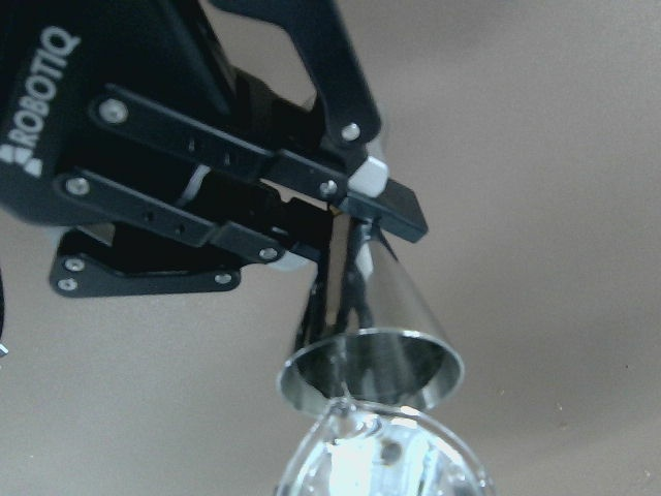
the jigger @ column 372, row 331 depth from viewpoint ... 10 cm.
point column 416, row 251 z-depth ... 35 cm.
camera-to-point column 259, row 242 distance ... 14 cm.
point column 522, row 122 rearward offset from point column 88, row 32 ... 21 cm.
